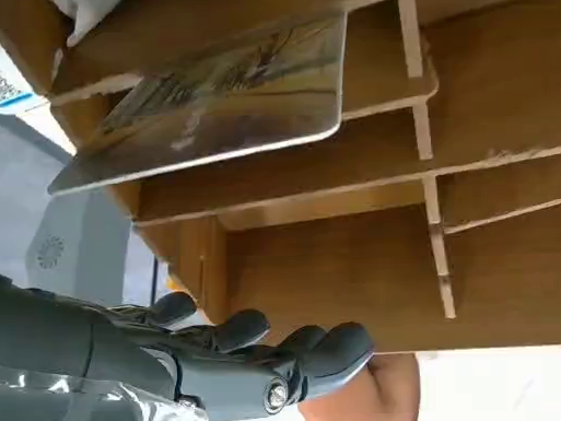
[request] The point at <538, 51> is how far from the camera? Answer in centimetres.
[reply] 14.7
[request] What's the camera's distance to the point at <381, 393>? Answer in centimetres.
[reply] 68.8
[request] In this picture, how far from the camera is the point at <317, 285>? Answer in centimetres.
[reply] 22.0
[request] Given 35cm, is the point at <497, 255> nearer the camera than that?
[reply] yep
